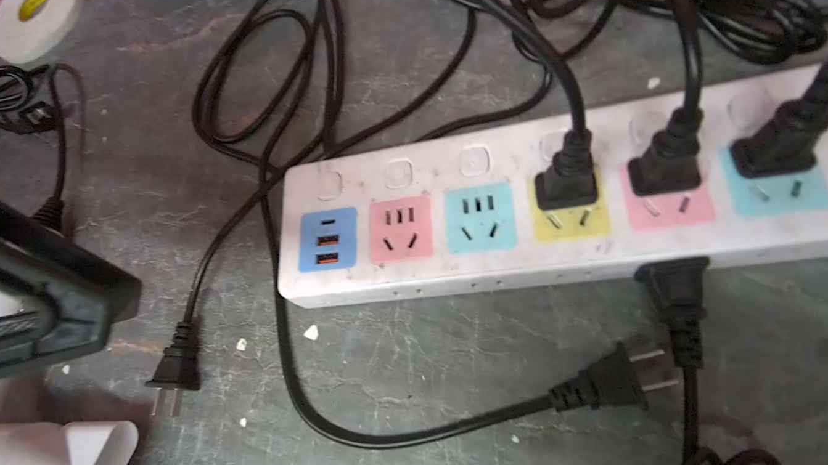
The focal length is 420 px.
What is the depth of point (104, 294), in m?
0.113
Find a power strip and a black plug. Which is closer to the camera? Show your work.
Power strip: at (422, 220), depth ≈ 21.9 cm
Black plug: at (566, 184), depth ≈ 18.6 cm
Compare the depths: 18.6 < 21.9
Closer: black plug
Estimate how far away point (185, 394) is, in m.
0.264
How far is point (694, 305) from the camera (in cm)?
18.2
